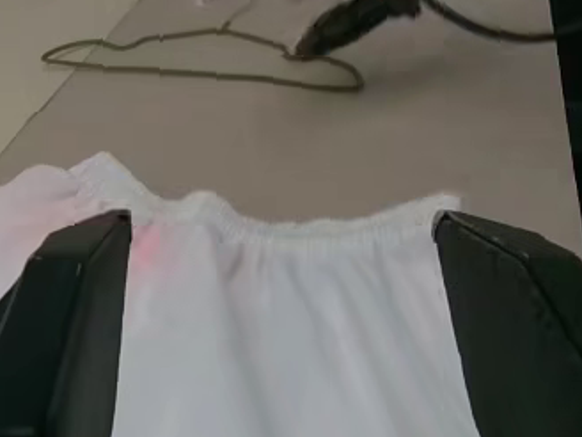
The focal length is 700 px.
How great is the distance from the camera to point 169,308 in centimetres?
34.4

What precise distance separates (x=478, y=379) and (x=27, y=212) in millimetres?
359

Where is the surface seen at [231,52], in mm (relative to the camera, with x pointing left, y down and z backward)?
(51, -141, -589)

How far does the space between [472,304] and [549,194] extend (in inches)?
13.37

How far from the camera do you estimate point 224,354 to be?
0.322 metres

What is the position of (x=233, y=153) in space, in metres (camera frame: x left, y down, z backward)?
(0.040, -0.044, -0.469)

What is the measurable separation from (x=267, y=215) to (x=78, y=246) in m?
0.335

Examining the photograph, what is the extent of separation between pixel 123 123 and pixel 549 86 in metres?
0.301

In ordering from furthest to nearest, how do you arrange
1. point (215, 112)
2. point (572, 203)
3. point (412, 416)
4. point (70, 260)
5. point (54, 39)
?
point (54, 39) > point (215, 112) > point (572, 203) > point (412, 416) > point (70, 260)

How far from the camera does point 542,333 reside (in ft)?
0.248

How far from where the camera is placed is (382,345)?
317 mm

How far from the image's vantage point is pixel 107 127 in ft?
1.676

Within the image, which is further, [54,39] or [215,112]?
[54,39]

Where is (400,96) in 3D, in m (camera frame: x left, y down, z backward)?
(-0.076, -0.087, -0.505)

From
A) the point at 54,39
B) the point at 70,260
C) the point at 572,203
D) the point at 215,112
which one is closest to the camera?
the point at 70,260

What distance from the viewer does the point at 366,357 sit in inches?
12.35

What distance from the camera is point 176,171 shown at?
0.460m

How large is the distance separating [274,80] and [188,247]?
211 mm

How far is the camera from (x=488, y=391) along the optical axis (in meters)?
0.089

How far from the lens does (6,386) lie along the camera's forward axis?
0.204 feet

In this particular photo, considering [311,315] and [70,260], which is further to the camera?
[311,315]

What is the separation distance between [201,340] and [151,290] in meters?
0.044

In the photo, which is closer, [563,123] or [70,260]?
[70,260]
